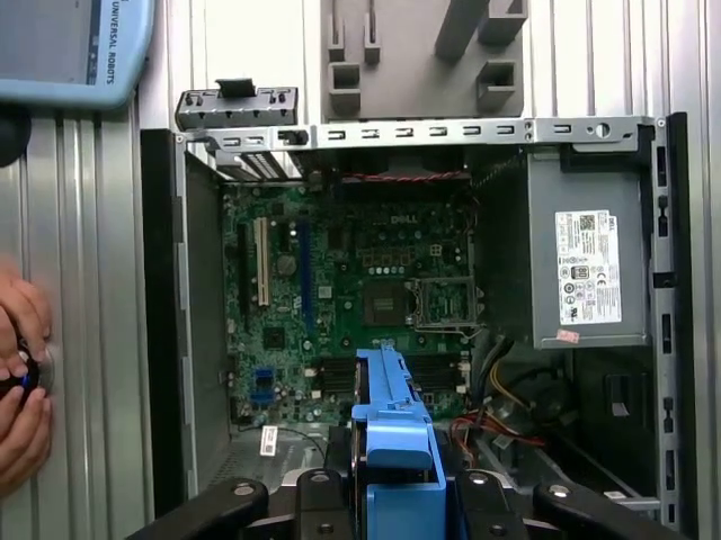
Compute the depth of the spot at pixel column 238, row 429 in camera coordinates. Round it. 45 cm.
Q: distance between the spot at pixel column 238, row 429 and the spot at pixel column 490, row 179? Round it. 34 cm.
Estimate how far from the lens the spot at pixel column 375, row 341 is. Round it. 44 cm.
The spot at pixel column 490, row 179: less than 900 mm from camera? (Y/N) Y.
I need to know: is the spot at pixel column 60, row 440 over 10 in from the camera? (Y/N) Y.
